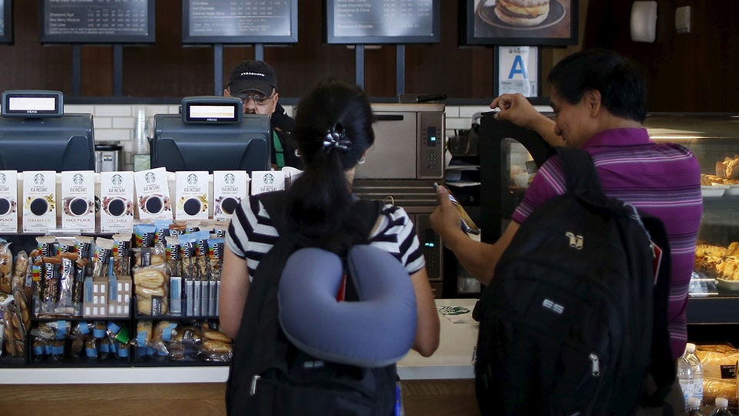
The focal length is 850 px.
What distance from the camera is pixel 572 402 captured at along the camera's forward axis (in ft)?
5.29

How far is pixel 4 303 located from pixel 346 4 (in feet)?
11.1

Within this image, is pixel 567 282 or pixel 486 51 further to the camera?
pixel 486 51

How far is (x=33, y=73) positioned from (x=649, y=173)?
6.08 m

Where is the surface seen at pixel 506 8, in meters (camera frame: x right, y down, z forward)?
(0.80, -1.17, 4.97)

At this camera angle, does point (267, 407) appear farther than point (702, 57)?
No

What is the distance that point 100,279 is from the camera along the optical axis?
6.36 feet

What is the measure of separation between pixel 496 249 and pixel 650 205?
0.33 metres

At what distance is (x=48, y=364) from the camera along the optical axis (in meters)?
1.99

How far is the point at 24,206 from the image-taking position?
6.87ft

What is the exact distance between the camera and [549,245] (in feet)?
5.49

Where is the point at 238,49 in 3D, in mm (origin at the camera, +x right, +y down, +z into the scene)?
(-1080, -1304, 6908)

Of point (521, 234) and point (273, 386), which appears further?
point (521, 234)

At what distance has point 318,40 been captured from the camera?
690cm

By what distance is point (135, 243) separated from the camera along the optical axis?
2.05 metres

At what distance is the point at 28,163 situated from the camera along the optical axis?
7.59ft

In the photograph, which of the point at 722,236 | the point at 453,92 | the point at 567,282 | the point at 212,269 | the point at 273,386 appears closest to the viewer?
the point at 273,386

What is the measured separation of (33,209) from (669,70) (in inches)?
172

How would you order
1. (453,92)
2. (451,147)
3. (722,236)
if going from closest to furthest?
(722,236) → (451,147) → (453,92)

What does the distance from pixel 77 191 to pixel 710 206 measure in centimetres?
182

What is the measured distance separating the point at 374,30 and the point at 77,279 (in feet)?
10.8

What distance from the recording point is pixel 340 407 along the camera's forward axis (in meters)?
1.34

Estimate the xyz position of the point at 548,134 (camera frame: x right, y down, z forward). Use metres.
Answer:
(0.48, -0.20, 2.29)
